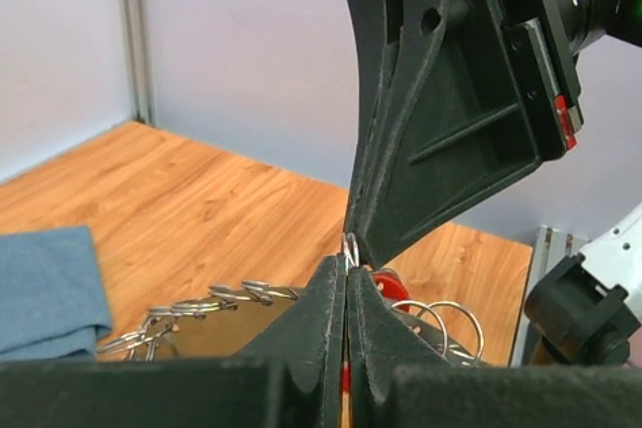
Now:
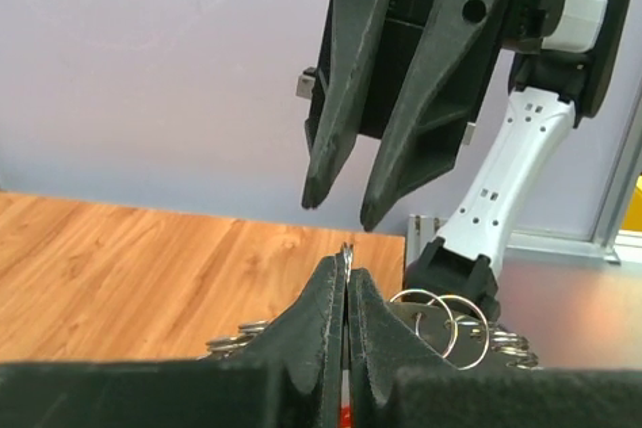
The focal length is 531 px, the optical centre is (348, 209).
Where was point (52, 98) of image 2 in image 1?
[215, 49]
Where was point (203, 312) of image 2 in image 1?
hidden
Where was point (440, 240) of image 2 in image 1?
[580, 258]
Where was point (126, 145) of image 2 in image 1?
[273, 104]
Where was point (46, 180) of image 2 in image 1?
[196, 125]
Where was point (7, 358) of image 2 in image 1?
[140, 281]
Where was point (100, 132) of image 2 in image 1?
[252, 88]
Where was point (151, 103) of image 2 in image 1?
[304, 68]
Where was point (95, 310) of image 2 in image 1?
[221, 255]
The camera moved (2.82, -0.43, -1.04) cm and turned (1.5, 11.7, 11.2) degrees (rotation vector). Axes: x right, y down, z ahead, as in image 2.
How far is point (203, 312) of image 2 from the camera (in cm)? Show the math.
Same point in image 1: hidden, so can't triangulate
Estimated depth ≈ 63.2 cm
